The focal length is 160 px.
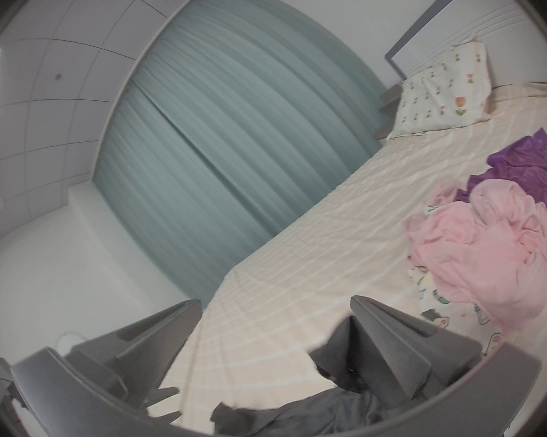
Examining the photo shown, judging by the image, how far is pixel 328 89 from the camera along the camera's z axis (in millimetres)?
1089

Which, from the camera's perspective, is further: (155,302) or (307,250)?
(155,302)

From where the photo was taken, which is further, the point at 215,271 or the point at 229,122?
the point at 215,271

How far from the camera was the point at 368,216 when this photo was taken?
0.526 m

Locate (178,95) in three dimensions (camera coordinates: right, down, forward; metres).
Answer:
(-0.934, -1.219, 1.241)

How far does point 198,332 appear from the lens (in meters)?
0.764

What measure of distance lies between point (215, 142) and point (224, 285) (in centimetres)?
122.3

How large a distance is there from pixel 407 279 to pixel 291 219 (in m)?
1.260

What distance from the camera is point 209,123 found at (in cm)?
131.0

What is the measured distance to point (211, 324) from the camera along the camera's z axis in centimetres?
74.8

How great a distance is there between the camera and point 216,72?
1.133 meters

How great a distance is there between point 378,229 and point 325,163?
993 millimetres

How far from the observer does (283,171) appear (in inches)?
53.84

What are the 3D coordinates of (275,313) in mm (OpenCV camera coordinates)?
(7, 308, 487)

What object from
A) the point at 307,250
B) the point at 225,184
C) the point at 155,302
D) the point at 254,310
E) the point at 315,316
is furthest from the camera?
the point at 155,302

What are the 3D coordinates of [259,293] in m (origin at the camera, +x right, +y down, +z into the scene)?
(-0.060, 0.328, 0.680)

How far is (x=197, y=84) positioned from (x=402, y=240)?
1.863 meters

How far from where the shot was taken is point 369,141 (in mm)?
1214

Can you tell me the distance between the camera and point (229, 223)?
1618 mm

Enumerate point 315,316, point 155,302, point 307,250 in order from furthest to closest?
point 155,302 → point 307,250 → point 315,316

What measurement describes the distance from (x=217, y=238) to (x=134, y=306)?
5.512ft

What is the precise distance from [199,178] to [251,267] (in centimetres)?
102.7

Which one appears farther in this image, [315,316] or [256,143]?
[256,143]
